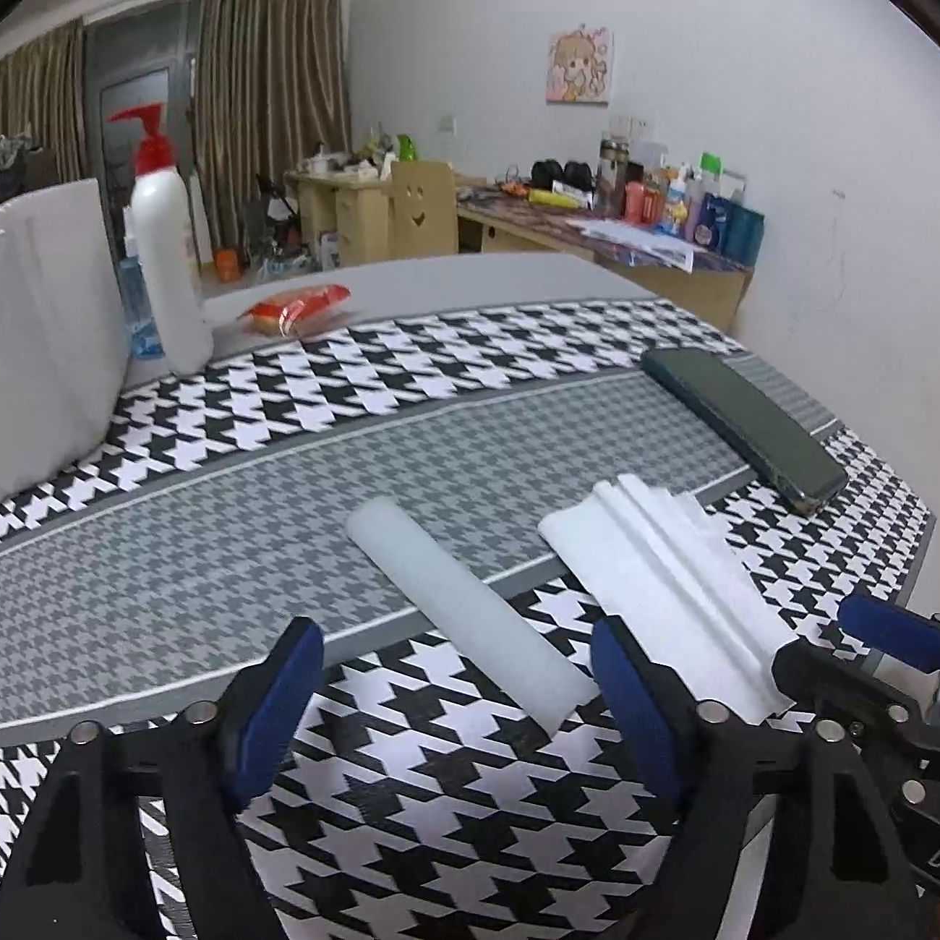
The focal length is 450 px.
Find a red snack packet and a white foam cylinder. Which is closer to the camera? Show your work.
Red snack packet: at (280, 314), depth ≈ 28.8 cm
White foam cylinder: at (506, 648), depth ≈ 13.5 cm
Comparison: 13.5 < 28.8
Closer: white foam cylinder
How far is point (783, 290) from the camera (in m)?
0.741
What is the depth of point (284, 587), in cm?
15.5
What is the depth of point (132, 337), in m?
0.277
